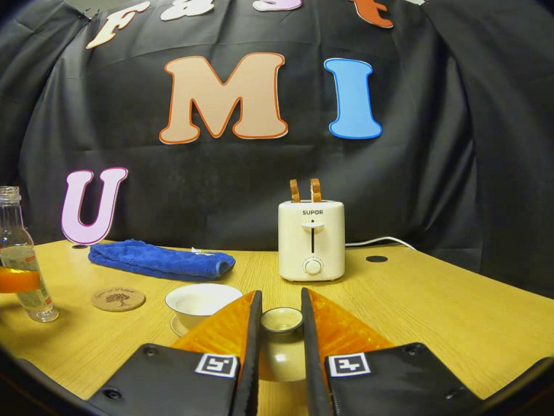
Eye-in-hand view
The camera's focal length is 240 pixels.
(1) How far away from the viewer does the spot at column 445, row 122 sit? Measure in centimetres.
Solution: 58.0
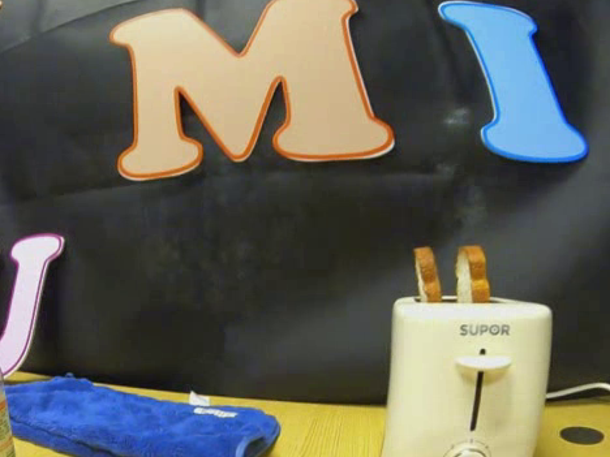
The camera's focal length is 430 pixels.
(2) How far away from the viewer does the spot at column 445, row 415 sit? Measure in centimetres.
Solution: 26.8
